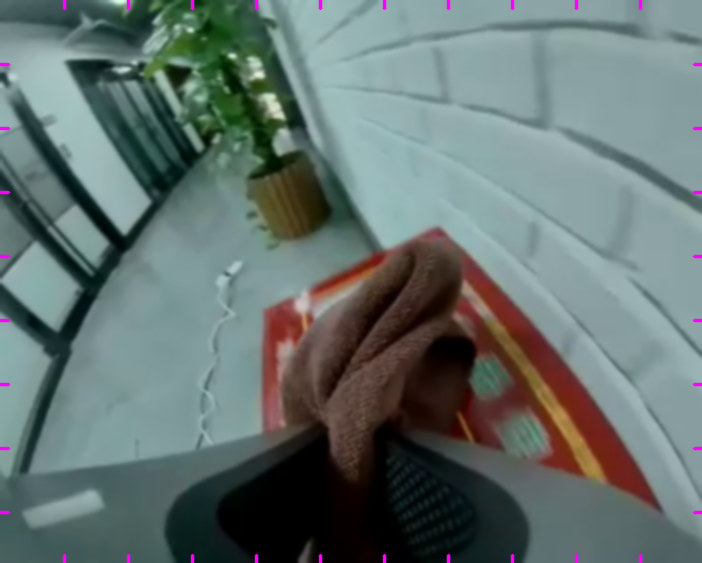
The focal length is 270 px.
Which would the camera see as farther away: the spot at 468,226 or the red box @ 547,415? The spot at 468,226
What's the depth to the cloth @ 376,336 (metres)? 0.099m
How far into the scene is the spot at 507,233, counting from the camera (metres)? 0.227m
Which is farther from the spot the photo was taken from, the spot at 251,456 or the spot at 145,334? The spot at 145,334
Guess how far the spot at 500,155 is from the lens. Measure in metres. 0.195m
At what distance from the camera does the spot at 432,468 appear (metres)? 0.065m
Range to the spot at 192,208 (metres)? 2.704m
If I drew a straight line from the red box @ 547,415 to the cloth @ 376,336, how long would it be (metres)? 0.094m
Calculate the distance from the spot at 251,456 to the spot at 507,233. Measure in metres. 0.254m
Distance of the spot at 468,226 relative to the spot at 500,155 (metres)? 0.114m
